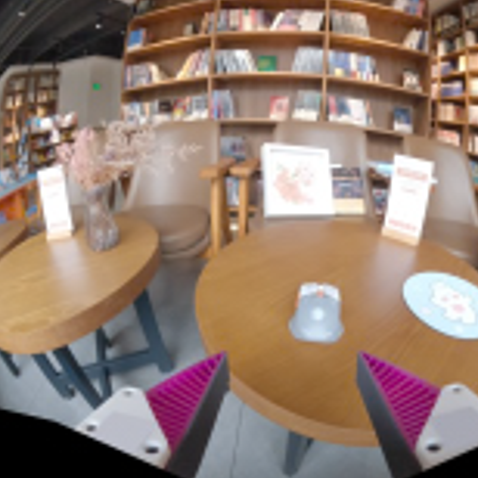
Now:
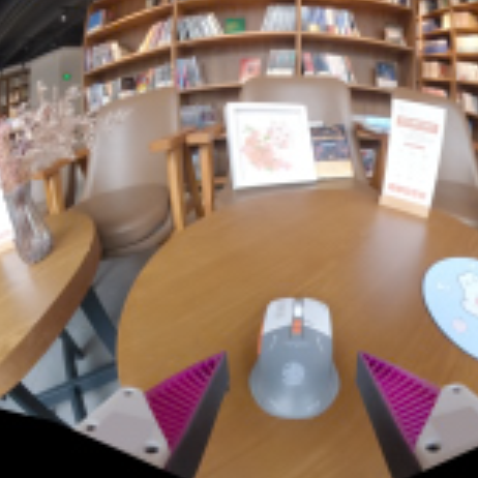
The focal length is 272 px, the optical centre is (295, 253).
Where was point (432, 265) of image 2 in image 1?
[413, 275]
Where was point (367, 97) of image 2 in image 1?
[384, 140]
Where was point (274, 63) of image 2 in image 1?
[301, 103]
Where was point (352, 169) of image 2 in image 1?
[364, 206]
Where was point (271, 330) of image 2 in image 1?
[304, 295]
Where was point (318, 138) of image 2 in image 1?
[337, 178]
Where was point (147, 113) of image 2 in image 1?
[190, 141]
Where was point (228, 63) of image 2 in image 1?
[259, 99]
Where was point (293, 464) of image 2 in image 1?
[313, 369]
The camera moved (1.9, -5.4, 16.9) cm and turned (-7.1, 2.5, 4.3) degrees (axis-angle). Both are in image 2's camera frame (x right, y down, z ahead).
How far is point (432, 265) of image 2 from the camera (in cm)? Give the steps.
Match in image 1: (413, 275)
Lens distortion: too large to triangulate
Estimated depth ≈ 35.8 cm
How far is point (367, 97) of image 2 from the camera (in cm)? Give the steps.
Match in image 1: (384, 140)
Lens distortion: too large to triangulate
Estimated depth ≈ 186.6 cm
